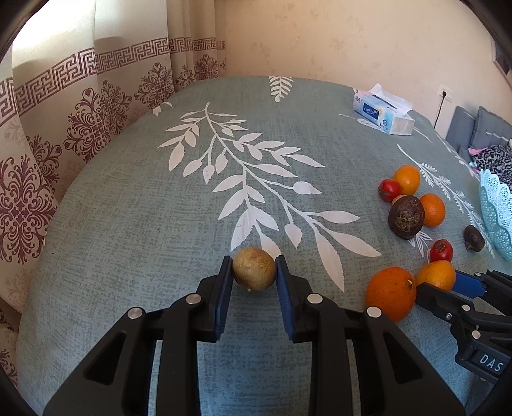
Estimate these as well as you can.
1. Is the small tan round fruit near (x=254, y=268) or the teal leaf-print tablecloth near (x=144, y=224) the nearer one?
The small tan round fruit.
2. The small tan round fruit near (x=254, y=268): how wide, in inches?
Approx. 1.0 inches.
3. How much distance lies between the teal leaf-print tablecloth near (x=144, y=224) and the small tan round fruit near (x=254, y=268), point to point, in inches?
Approx. 4.3 inches.
